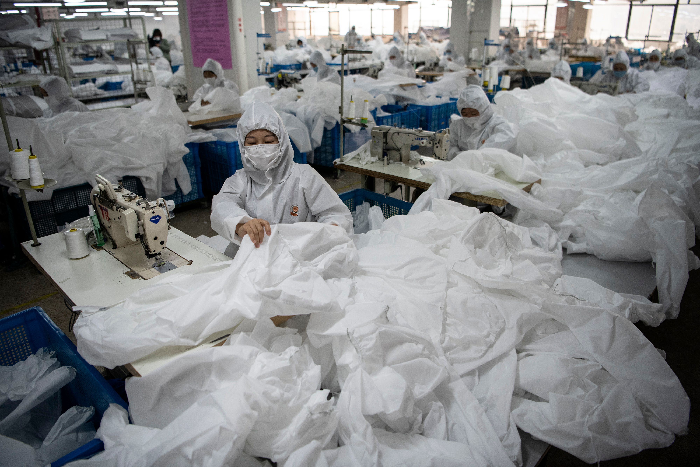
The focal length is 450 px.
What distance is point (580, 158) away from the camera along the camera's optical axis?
4.20 meters

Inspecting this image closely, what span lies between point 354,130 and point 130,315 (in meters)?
4.11

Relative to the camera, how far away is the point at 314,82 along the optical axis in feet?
18.4

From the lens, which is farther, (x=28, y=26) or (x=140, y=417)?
(x=28, y=26)

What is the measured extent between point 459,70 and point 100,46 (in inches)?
293

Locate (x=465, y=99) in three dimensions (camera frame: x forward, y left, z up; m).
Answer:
(3.90, -1.00, 1.16)

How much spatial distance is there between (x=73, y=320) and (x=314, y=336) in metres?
1.68

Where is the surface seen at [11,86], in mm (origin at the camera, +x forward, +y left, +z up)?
(5145, 3854, 1674)

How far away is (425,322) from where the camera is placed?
69.2 inches

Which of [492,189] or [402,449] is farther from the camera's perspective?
[492,189]

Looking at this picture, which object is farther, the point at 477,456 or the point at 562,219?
the point at 562,219

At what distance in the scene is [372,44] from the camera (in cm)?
1434

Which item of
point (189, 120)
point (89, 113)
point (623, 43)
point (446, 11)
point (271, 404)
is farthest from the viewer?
point (446, 11)

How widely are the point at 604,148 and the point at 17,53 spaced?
28.0 feet

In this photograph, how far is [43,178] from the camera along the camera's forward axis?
2.21 metres

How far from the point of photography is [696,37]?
13.7m

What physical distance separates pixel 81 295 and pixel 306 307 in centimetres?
92

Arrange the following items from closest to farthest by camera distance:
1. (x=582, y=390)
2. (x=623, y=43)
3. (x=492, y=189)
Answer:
1. (x=582, y=390)
2. (x=492, y=189)
3. (x=623, y=43)

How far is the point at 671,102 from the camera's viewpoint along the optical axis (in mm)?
5645

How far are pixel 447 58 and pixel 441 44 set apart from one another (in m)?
5.53

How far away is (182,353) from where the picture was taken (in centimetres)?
142

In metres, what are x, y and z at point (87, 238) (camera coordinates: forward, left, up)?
(2.17, 1.27, -0.02)

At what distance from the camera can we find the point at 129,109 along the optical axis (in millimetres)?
4074
